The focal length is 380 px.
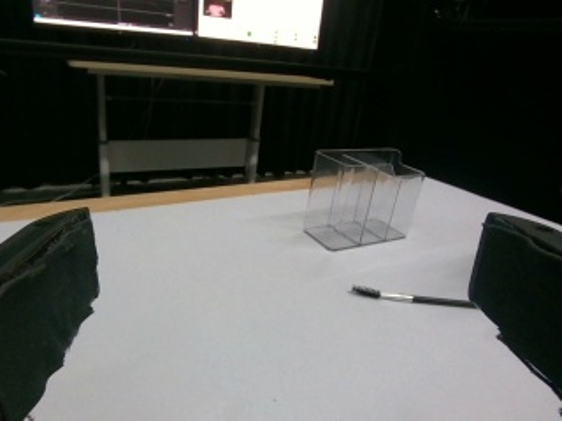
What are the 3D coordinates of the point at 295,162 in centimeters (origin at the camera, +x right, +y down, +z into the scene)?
(10.3, -35.5, 282.4)

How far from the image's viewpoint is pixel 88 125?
6.279ft

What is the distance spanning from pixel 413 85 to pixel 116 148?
127.1 cm

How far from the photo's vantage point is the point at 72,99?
1.82 meters

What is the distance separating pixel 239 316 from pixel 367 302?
12.1 cm

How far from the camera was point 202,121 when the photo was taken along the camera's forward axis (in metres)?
2.19

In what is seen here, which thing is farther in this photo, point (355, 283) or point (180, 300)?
point (355, 283)

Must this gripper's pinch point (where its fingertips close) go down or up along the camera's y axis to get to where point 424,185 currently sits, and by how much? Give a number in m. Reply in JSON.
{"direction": "up", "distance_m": 0.056}

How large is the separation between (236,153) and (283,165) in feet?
2.67

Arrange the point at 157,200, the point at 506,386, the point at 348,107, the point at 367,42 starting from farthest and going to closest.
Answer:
1. the point at 348,107
2. the point at 367,42
3. the point at 157,200
4. the point at 506,386

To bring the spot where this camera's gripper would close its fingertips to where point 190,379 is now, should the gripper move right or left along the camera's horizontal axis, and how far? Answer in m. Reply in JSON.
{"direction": "left", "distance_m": 0.058}

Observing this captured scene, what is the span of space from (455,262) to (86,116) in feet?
6.41

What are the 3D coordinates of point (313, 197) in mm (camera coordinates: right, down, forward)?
(37, -15, 452)

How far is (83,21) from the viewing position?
166.3cm

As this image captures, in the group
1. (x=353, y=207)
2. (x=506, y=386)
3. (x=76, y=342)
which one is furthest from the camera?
(x=353, y=207)

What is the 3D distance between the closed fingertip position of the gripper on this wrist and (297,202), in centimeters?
45.7

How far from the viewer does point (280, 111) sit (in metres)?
2.56

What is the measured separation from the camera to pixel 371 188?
42.8 cm

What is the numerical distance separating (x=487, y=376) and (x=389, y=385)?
80mm

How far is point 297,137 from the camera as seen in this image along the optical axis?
2.73 meters

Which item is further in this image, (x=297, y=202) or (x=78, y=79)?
(x=78, y=79)

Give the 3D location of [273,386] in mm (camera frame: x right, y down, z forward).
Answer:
(-6, 115, 248)

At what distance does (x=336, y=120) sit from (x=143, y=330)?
273.2cm

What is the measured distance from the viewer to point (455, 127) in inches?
53.16

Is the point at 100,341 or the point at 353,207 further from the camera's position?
the point at 353,207

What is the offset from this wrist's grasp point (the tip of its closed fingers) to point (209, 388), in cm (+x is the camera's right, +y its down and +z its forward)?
(-4.5, 10.5, 12.4)

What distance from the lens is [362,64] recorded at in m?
2.66
